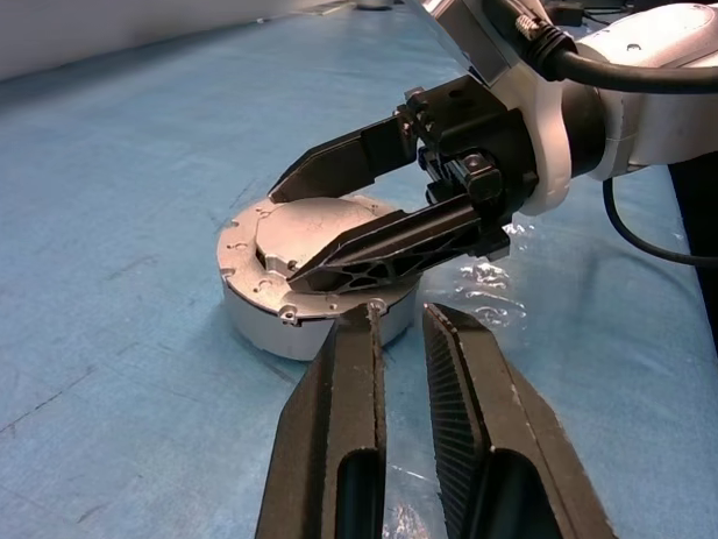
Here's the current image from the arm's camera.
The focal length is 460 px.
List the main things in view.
A round metal part, a robot arm with a black gripper, a pair of dark gripper fingers, black cables, clear plastic and a blue covered surface.

Give the depth of the spot at (224, 486) relative to the camera.
15.5 cm

What distance separates the spot at (663, 292) from the spot at (482, 455)?
23.4 cm

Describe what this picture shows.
A white and black robot arm holds its gripper at a round silvery metal part on a blue covered surface, with another pair of dark gripper fingers in the foreground.

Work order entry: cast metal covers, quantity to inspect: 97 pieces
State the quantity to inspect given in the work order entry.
The quantity to inspect is 97 pieces.

Give the 3D distance separating the point seen at (265, 323) and the spot at (150, 240).
13.2 cm

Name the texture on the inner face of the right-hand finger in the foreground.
Fine parallel ridges

Which is at a greater distance from the camera, the spot at (663, 292) or the point seen at (265, 323)?
the spot at (663, 292)

